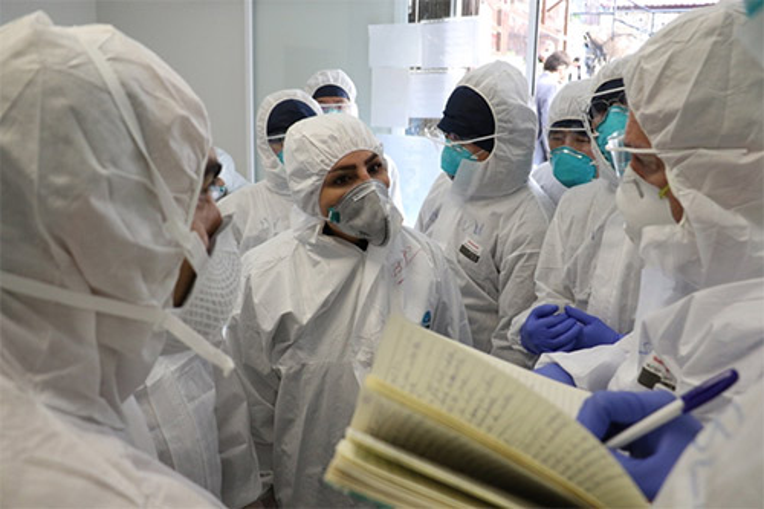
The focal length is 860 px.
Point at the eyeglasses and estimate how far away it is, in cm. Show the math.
Position in the image: (650, 153)
Endpoints: (610, 153), (747, 152)
Span in the image = sqrt((747 - 610)^2 + (153 - 152)^2) = 137 px
Actual span: about 17.2 cm
Depth = focal length * actual span / span in the image = 860 * 17.2 / 137 = 108.0 cm
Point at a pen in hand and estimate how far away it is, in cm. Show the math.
Position in the image: (676, 408)
Endpoints: (608, 447), (737, 373)
Span in the image = sqrt((737 - 608)^2 + (447 - 373)^2) = 149 px
Actual span: about 12.4 cm
Depth = focal length * actual span / span in the image = 860 * 12.4 / 149 = 71.6 cm
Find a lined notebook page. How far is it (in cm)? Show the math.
Position in the image: (500, 405)
Endpoints: (384, 335), (644, 500)
Span in the image = sqrt((644 - 384)^2 + (500 - 335)^2) = 308 px
Actual span: about 23.6 cm
Depth = focal length * actual span / span in the image = 860 * 23.6 / 308 = 65.9 cm
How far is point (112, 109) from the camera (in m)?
0.759
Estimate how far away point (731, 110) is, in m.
0.943
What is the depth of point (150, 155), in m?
0.792
